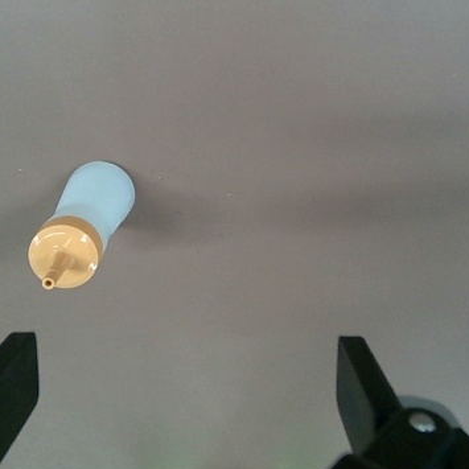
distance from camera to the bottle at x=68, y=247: 38.2 cm
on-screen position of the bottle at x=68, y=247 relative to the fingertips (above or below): above
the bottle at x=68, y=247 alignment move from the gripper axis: left by 10.5 cm; down by 3.0 cm
